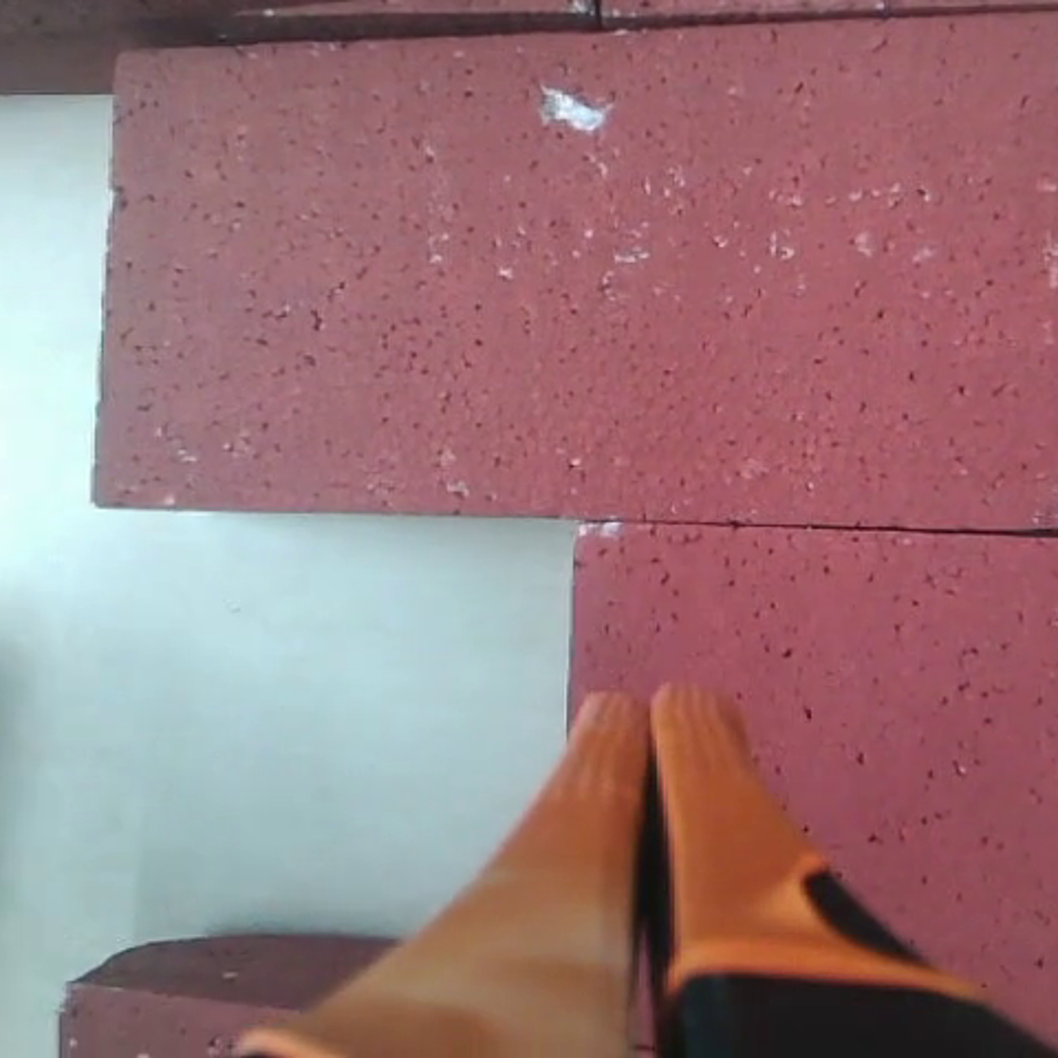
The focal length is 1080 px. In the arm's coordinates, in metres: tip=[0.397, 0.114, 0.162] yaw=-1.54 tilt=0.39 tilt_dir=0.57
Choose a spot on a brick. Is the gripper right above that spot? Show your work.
Brick: pixel (735, 274)
Where the gripper would land: (765, 611)
Offset right in the image ~ -0.010 m
Offset up in the image ~ 0.078 m
Image right, in the arm's axes = (cos(yaw), sin(yaw)) = (cos(-1.54), sin(-1.54)) = (0.031, -1.000)
Image up, in the arm's axes = (-sin(yaw), cos(yaw)) = (1.000, 0.031)
Move = offset right * image right + offset up * image up = -0.010 * (0.031, -1.000) + 0.078 * (1.000, 0.031) = (0.078, 0.012) m
Goal = tip + move = (0.397, 0.114) + (0.078, 0.012) = (0.475, 0.126) m
Distance to move = sqrt(0.078**2 + 0.012**2) = 0.079 m
Lined up (within 0.02 m)? 0.079 >= 0.02, so no
